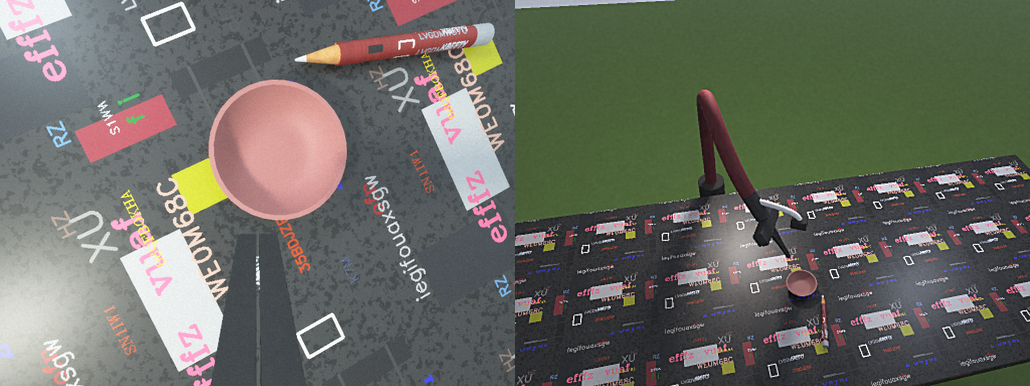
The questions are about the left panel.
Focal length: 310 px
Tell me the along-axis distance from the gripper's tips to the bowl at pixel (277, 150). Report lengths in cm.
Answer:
10.4
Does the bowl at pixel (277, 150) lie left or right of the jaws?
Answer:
right
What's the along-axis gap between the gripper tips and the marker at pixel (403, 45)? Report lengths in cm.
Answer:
14.4
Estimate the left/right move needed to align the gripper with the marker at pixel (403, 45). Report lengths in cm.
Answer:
right 9.9
